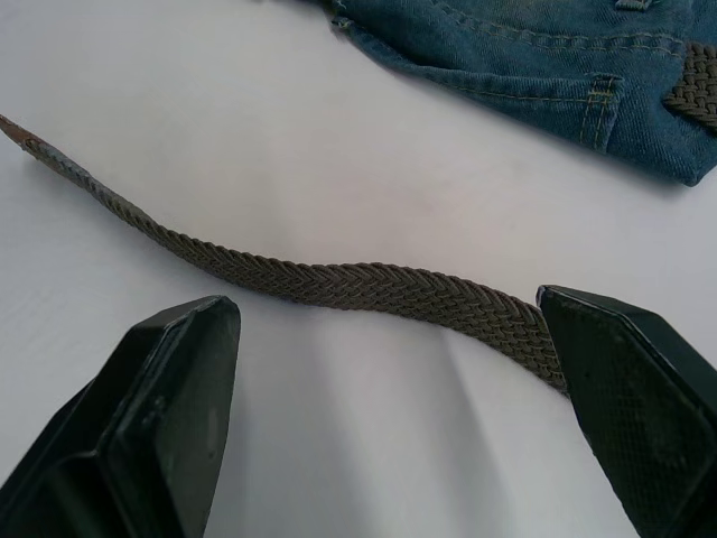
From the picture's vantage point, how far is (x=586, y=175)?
0.180m

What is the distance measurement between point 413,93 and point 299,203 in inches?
3.30

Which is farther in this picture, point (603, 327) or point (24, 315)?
point (24, 315)

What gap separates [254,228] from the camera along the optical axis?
15.8 cm

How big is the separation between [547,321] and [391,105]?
0.136 m

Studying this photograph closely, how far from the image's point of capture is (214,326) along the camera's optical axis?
0.273ft

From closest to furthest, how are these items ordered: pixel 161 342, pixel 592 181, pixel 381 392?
pixel 161 342, pixel 381 392, pixel 592 181

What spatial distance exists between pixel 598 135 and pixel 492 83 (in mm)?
50

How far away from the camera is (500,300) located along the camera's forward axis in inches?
5.15

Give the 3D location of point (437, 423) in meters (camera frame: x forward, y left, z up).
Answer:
(0.125, -0.023, -0.045)

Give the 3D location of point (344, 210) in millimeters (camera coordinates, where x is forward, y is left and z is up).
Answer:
(165, 5, 20)

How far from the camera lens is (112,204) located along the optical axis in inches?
5.66

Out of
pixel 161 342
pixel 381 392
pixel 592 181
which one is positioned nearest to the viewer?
pixel 161 342

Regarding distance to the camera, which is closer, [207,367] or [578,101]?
[207,367]

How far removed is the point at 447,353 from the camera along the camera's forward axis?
13.4cm

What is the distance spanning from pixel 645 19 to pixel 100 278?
0.784 ft

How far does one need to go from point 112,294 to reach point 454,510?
11.9 centimetres

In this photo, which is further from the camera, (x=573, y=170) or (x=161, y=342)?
(x=573, y=170)

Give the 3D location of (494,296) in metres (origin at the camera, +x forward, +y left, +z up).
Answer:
(0.132, -0.041, -0.010)

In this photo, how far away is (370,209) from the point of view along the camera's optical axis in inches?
6.55

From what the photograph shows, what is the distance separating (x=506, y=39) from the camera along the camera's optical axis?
20.6cm

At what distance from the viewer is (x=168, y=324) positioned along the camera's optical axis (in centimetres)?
7.0

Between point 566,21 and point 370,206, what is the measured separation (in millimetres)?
133
